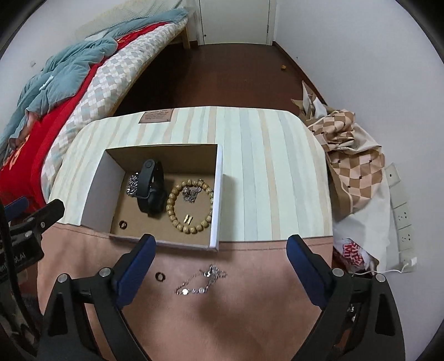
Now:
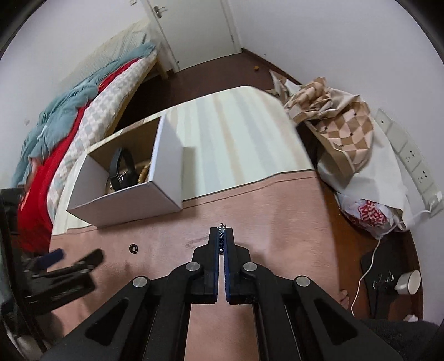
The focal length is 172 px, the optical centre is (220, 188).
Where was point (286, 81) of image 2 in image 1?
[315, 99]
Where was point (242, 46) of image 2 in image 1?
[274, 39]
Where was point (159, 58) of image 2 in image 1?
[188, 27]
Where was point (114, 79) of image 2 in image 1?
[136, 38]
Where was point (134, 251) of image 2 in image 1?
[160, 279]
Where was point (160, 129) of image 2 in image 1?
[219, 170]
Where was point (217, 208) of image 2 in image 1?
[252, 257]
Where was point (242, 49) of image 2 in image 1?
[273, 42]
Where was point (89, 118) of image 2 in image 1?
[101, 80]
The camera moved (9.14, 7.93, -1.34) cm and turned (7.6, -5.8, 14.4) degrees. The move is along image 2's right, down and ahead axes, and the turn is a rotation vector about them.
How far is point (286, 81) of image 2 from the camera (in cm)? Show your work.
Same point in image 1: (315, 99)
Lens distortion: too large to triangulate
Depth by eye: about 69.5 cm
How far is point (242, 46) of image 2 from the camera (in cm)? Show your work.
Same point in image 1: (274, 39)
Lens distortion: too large to triangulate
Depth by eye: about 168.1 cm
